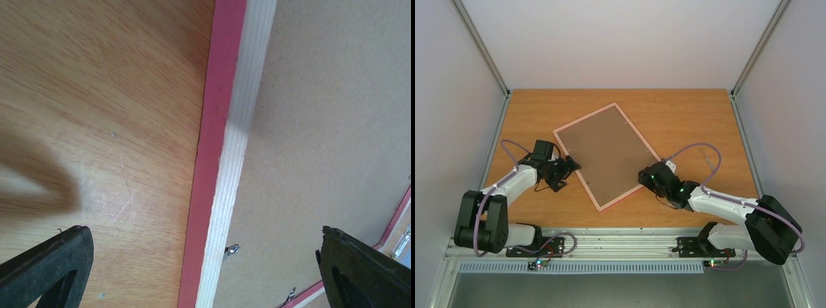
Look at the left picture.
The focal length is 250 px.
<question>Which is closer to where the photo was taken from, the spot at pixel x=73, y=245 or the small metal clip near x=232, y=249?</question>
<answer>The spot at pixel x=73, y=245</answer>
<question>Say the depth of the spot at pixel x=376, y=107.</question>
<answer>7.7 inches</answer>
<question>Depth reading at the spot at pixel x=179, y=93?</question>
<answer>4.2 inches</answer>
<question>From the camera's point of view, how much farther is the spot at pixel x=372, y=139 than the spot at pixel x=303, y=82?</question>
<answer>3.1 inches</answer>
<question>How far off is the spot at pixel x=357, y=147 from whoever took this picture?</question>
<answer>8.0 inches</answer>
